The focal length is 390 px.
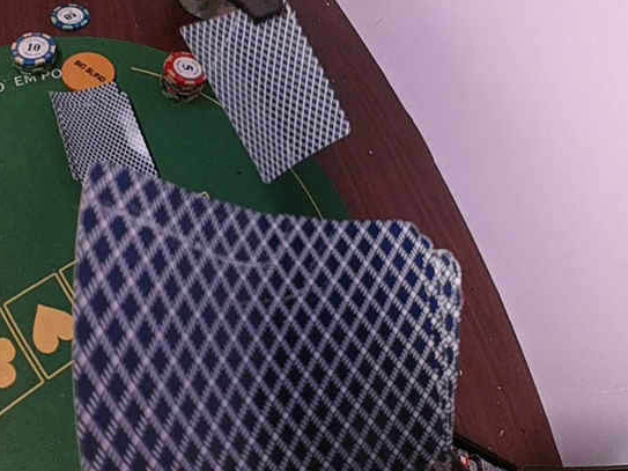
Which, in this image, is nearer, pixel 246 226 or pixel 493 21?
pixel 246 226

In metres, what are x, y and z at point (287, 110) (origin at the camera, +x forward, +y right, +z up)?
(0.178, -0.013, 0.059)

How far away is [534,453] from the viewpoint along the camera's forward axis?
1.420 ft

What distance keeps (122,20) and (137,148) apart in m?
0.17

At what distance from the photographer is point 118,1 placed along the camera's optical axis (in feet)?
1.09

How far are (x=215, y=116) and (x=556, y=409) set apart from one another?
0.61 metres

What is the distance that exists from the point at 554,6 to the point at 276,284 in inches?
21.11

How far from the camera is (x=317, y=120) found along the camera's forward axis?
0.18 metres

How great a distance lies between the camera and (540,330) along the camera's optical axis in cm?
48.6

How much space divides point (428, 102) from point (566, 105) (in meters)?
0.21

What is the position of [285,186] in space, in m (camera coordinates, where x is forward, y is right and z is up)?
(0.361, -0.027, 0.045)

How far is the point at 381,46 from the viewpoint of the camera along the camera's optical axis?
0.58 metres

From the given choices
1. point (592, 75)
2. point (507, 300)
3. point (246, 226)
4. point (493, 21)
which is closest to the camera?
point (246, 226)

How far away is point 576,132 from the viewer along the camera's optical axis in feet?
1.32

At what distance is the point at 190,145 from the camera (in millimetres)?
318

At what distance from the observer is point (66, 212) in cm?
23.6

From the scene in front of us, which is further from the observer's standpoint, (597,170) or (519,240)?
(519,240)

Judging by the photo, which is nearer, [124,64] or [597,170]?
[124,64]

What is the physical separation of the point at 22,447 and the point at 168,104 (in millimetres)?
289

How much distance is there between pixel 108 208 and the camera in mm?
45

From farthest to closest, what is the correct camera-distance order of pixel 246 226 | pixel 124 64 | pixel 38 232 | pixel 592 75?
pixel 592 75 → pixel 124 64 → pixel 38 232 → pixel 246 226

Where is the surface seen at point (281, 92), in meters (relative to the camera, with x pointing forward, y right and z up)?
(0.176, -0.015, 0.067)

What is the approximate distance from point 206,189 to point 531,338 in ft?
1.58
